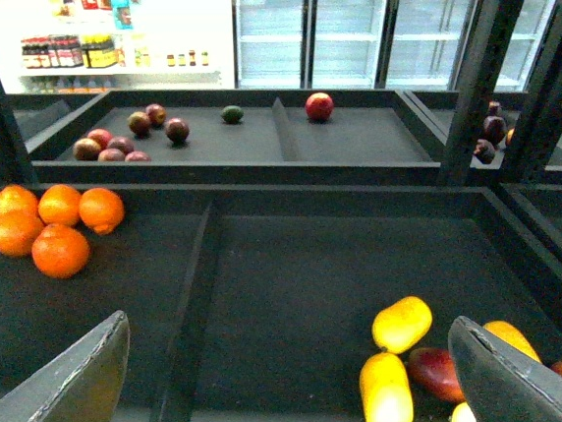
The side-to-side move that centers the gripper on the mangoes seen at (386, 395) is 6.0 inches right.
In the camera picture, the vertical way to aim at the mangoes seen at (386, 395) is down.
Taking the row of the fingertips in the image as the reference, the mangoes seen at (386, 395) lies below it.
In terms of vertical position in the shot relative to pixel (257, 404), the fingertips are further up.
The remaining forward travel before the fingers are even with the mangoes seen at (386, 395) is 9.7 inches.
